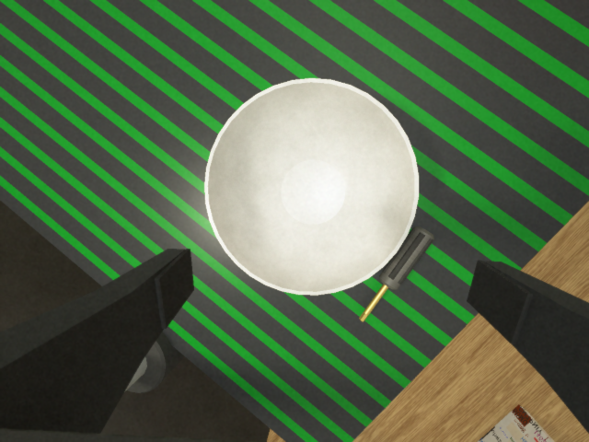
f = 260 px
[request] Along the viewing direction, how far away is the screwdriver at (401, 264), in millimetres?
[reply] Depth: 266 millimetres.
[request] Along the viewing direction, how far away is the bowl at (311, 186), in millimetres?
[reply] Depth: 293 millimetres.
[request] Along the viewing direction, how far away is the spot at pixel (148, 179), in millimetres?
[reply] Depth: 328 millimetres.
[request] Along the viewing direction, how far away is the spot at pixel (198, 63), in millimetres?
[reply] Depth: 304 millimetres.
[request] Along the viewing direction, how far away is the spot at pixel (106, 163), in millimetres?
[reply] Depth: 335 millimetres.
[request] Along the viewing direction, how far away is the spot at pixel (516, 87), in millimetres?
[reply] Depth: 257 millimetres.
